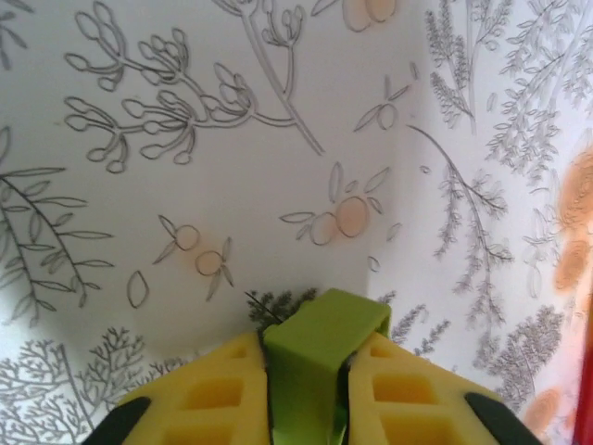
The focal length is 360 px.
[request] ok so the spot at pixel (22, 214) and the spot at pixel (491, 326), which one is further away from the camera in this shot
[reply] The spot at pixel (491, 326) is further.
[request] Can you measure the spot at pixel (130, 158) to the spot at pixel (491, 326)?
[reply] It comes to 0.162 metres.
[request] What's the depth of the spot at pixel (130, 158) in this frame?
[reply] Its depth is about 0.076 metres.
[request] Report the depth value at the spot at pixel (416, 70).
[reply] That's 0.102 metres.
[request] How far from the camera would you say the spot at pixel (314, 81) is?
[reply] Around 0.089 metres.
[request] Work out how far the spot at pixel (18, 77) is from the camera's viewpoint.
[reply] It's roughly 0.064 metres from the lens.
